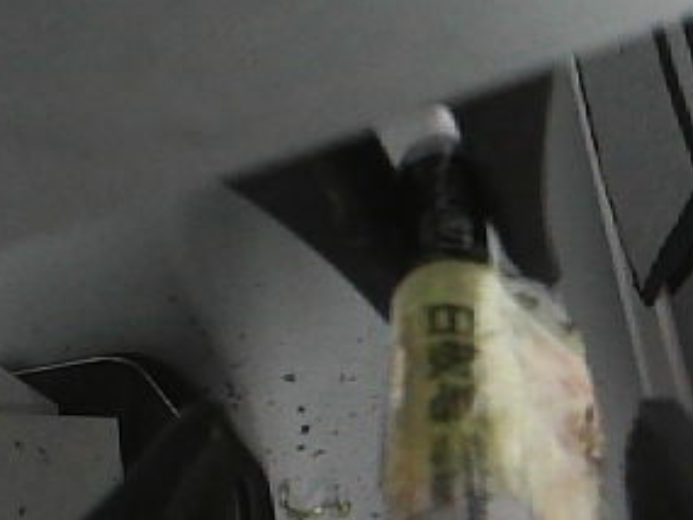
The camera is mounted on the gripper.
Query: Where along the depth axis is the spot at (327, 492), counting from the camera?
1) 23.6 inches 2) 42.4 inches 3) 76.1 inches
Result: 2)
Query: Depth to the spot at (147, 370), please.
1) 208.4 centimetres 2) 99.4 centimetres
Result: 2)
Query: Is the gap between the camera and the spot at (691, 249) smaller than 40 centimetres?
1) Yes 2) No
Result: 2)
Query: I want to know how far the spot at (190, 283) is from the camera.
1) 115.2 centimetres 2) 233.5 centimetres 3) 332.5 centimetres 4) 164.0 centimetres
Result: 1)
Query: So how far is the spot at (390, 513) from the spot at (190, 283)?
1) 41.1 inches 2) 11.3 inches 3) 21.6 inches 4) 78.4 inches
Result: 1)
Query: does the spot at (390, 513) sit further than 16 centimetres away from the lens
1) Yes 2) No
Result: 2)
